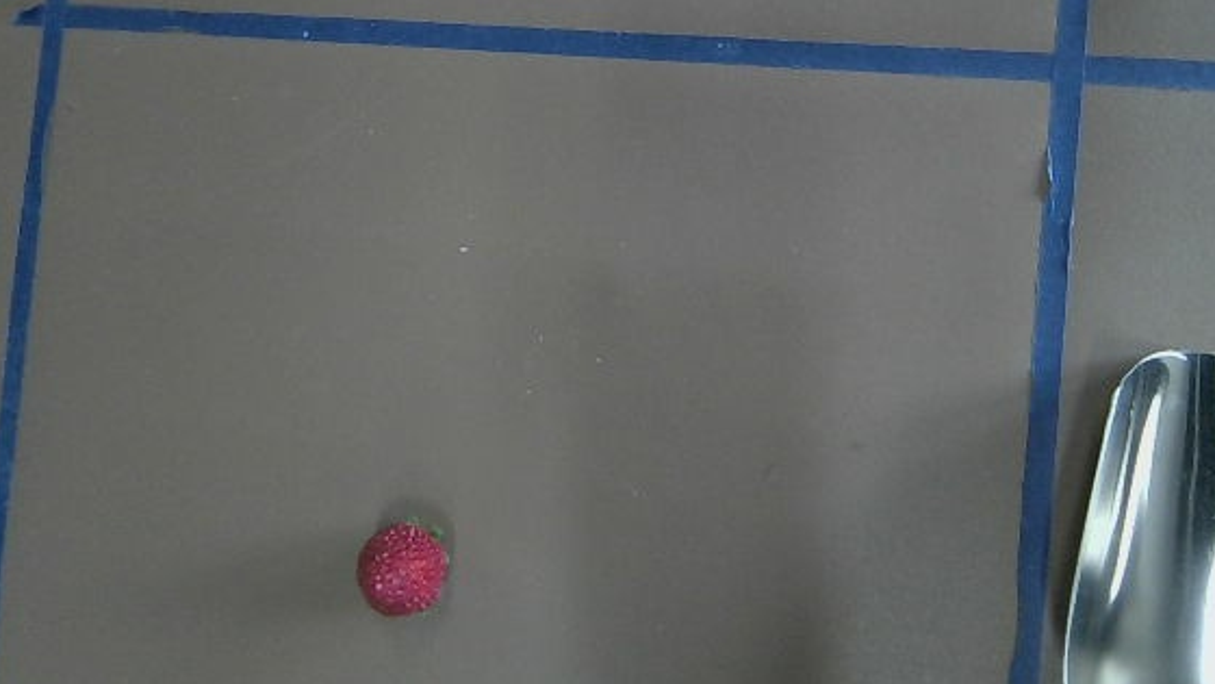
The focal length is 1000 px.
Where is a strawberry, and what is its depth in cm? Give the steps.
Position in the image: (402, 572)
Opposite edges: (403, 524), (403, 615)
Span in pixels = 615 - 524 = 91 px
Real span: about 3.1 cm
Depth = focal length * real span / span in pixels = 1000 * 3.1 / 91 = 34.1 cm
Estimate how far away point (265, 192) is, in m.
0.39
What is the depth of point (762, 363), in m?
0.36
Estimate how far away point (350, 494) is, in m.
0.38
